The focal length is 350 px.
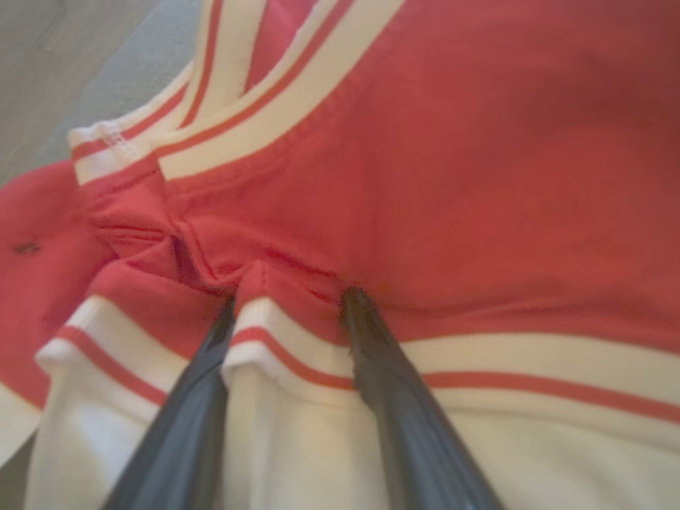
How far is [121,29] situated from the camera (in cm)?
66.9

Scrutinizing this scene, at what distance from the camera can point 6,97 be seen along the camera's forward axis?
1.859ft

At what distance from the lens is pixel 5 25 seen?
0.63 meters

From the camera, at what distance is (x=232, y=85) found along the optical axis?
9.4cm

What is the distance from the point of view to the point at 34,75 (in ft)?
1.95
